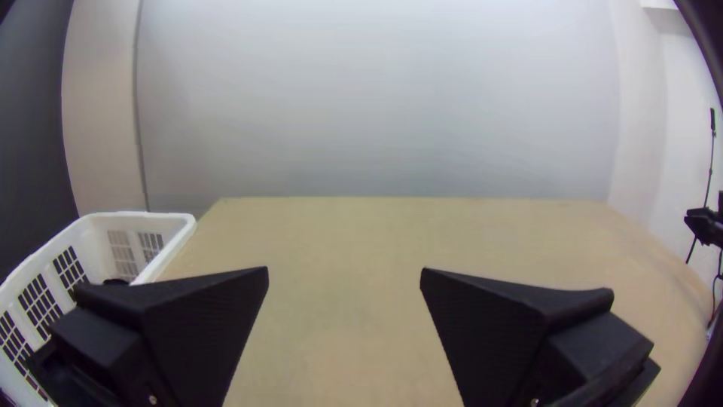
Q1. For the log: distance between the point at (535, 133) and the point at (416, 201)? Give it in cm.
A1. 53.3 cm

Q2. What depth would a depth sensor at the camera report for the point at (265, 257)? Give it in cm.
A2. 31.8 cm

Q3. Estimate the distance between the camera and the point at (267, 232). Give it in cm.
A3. 37.6 cm

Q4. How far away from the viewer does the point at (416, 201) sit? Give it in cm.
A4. 48.4 cm

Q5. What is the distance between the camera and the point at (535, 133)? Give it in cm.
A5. 62.5 cm

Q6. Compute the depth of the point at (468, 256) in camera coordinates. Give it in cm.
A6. 31.8 cm

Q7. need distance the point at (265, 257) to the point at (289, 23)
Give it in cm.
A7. 55.4 cm

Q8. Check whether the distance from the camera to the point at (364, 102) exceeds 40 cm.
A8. yes

